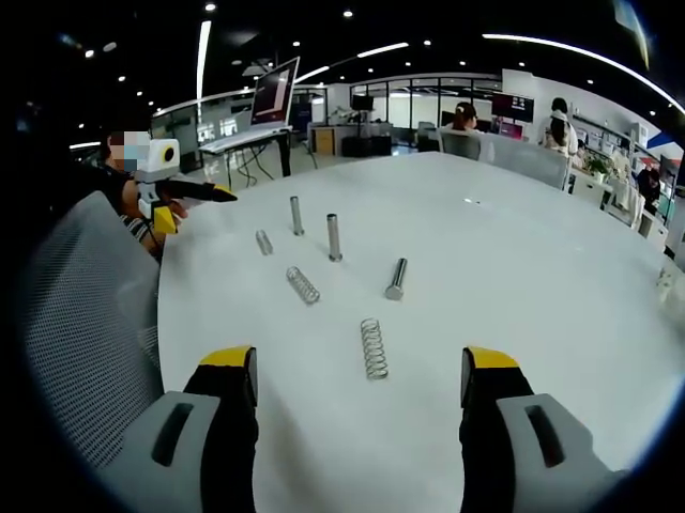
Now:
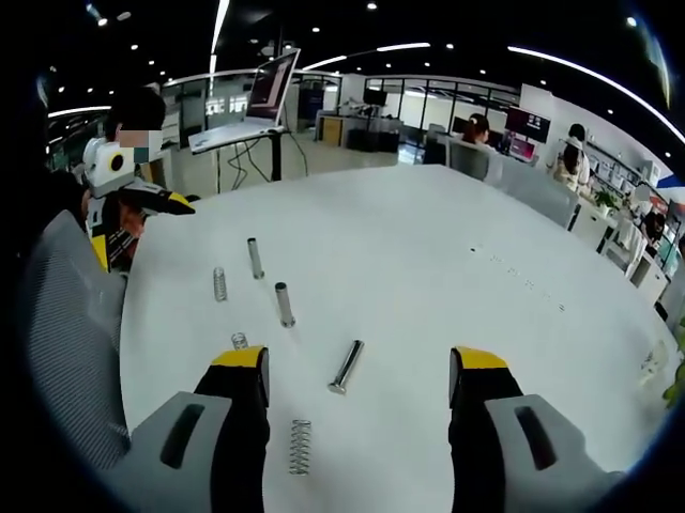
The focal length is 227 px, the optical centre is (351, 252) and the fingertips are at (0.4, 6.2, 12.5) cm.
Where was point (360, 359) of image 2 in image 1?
[406, 272]
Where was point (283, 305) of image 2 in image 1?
[332, 235]
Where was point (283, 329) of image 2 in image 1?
[331, 263]
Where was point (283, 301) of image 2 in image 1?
[332, 231]
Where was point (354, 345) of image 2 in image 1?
[400, 261]
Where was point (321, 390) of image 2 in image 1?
[379, 297]
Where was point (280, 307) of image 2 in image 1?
[330, 239]
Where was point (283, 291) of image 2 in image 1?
[333, 219]
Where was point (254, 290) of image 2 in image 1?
[296, 243]
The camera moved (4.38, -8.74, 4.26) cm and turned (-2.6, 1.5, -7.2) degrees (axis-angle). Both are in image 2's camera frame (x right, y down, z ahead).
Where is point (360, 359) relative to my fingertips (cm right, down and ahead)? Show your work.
Same point in image 1: (406, 272)
Lens distortion: too large to triangulate
Depth: about 21.0 cm
Right of the camera: about 1.0 cm
Down from the camera: about 10.8 cm
From the fingertips = (right, down, depth) - fingertips = (1.0, 10.8, 21.0) - (0.4, 6.2, 12.5) = (0.6, 4.6, 8.5) cm
Would closing now pinch that exact spot? no
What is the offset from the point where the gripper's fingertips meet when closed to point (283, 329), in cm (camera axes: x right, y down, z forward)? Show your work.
Same point in image 1: (331, 263)
Lens distortion: too large to triangulate
Depth: about 23.1 cm
Right of the camera: about -7.4 cm
Down from the camera: about 8.5 cm
From the fingertips = (right, down, depth) - fingertips = (-7.4, 8.5, 23.1) - (0.4, 6.2, 12.5) = (-7.8, 2.3, 10.6) cm
Would closing now pinch that exact spot? no
